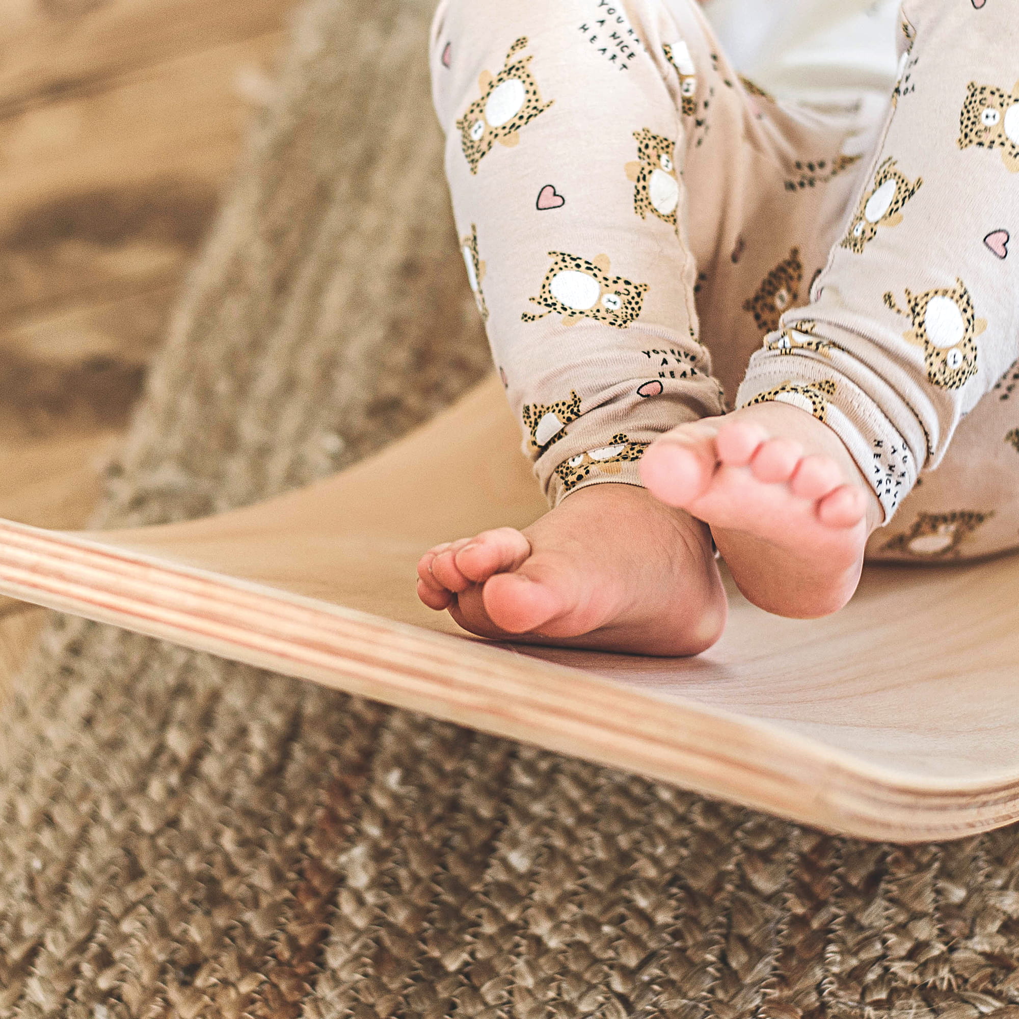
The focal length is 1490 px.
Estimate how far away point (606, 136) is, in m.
0.548
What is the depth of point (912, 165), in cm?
51.8
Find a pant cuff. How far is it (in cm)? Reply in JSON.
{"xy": [837, 414], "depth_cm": 48.1}
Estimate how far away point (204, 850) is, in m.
0.672
